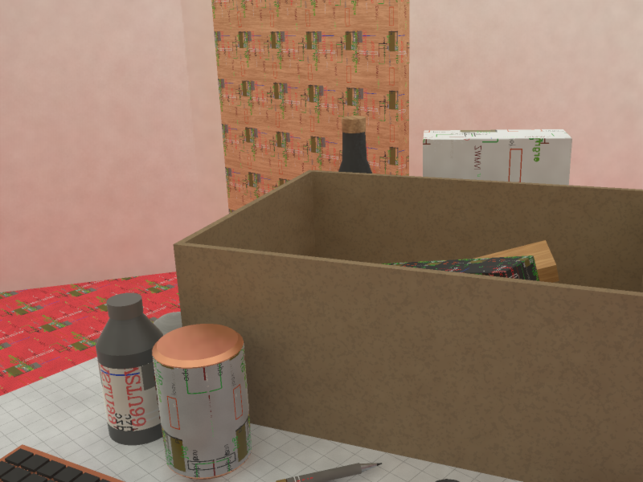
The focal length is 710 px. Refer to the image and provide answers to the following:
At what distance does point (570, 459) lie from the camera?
541 millimetres

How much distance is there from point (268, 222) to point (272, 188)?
187.2 centimetres

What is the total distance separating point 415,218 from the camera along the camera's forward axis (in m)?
0.844

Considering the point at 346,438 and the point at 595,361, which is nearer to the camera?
the point at 595,361

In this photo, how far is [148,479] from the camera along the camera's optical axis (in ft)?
1.913

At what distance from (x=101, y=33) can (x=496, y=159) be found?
8.026 feet

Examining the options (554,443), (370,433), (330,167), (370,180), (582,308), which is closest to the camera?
(582,308)

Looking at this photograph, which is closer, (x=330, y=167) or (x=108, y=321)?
(x=108, y=321)

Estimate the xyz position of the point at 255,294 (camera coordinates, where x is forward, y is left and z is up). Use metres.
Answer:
(0.609, 0.056, -0.046)

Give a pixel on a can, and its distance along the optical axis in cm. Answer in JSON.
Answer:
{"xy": [202, 400], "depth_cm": 55.3}

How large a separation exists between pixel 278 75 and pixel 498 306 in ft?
6.748

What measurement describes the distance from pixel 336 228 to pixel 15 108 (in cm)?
243.4

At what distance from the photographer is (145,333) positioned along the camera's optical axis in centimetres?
61.4

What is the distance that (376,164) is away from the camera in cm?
225.7

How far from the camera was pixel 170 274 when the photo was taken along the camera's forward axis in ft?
10.636

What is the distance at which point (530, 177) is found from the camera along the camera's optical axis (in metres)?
0.843

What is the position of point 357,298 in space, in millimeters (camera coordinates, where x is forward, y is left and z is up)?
(571, -29, -46)

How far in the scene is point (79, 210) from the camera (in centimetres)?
308.2
